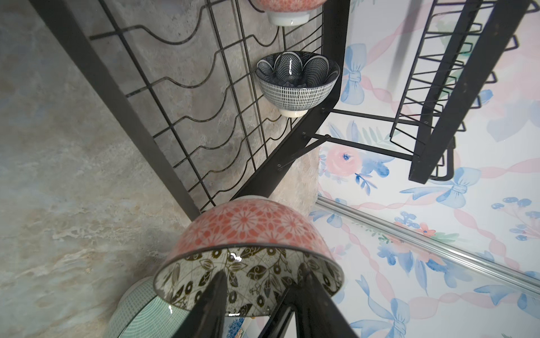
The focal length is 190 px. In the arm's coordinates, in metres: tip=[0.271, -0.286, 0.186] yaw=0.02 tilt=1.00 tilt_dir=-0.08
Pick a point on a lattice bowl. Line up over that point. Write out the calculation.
Lattice bowl: pixel (297, 76)
Where the gripper would land: (111, 175)
Offset right in the picture ≈ 0.249 m
Offset up in the picture ≈ 0.056 m
Picture right, in the arm's axes = (cos(yaw), sin(yaw)) = (cos(0.02), sin(0.02)) = (1.000, 0.020)
Picture up, in the arm's axes = (-sin(yaw), cos(yaw)) = (-0.020, 1.000)
Move = offset right * picture right + offset up * picture up = 0.249 * (1.000, 0.020) + 0.056 * (-0.020, 1.000) = (0.248, 0.061) m
New position = tip + move = (0.271, -0.286) + (0.248, 0.061) = (0.519, -0.225) m
Length of the move = sqrt(0.248^2 + 0.061^2) = 0.255 m
Lined up to begin with (within 0.02 m)? 0.255 >= 0.02, so no
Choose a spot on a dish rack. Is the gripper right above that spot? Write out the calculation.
Dish rack: pixel (439, 120)
Where the gripper would land: (111, 175)
Offset right in the picture ≈ 0.204 m
Offset up in the picture ≈ 0.034 m
Picture right, in the arm's axes = (cos(yaw), sin(yaw)) = (cos(0.02), sin(0.02)) = (1.000, 0.020)
Picture up, in the arm's axes = (-sin(yaw), cos(yaw)) = (-0.020, 1.000)
Move = offset right * picture right + offset up * picture up = 0.204 * (1.000, 0.020) + 0.034 * (-0.020, 1.000) = (0.203, 0.038) m
New position = tip + move = (0.271, -0.286) + (0.203, 0.038) = (0.474, -0.248) m
Length of the move = sqrt(0.203^2 + 0.038^2) = 0.207 m
Lined up (within 0.02 m)? 0.207 >= 0.02, so no
